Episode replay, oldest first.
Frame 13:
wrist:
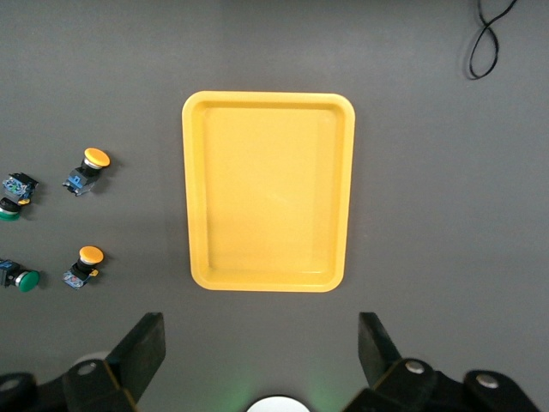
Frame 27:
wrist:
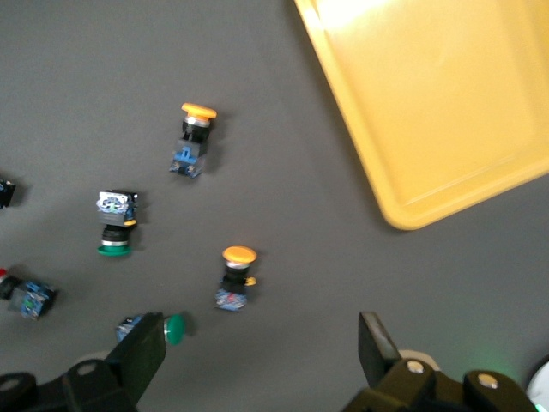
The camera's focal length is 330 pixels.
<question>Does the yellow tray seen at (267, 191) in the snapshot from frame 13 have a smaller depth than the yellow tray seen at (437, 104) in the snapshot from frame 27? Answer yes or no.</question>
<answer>No.</answer>
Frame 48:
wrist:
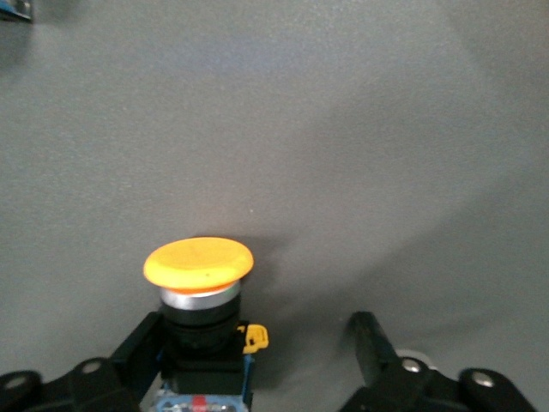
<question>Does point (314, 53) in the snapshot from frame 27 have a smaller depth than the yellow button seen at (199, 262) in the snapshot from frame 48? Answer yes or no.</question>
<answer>No.</answer>
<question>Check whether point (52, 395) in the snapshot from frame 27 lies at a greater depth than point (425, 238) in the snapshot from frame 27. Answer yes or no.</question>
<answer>No.</answer>
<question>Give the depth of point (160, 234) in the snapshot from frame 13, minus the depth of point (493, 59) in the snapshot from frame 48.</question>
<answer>46.5 cm.</answer>
